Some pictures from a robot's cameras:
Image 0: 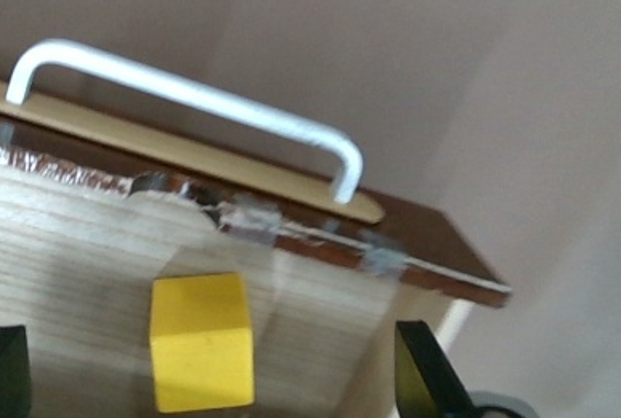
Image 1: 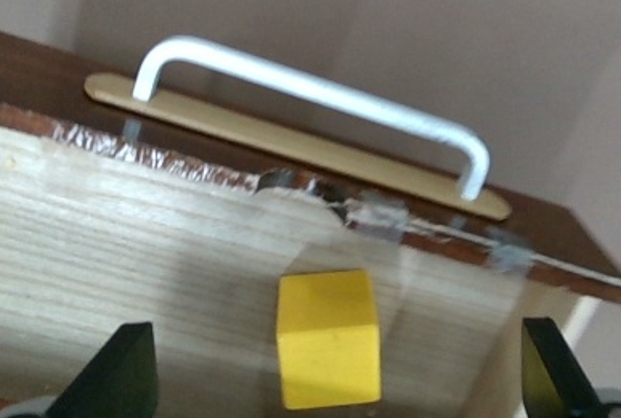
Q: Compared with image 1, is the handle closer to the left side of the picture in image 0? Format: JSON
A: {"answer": "yes"}
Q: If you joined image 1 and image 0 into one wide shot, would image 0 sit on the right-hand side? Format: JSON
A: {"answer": "yes"}
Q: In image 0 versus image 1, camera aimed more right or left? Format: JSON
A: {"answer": "right"}
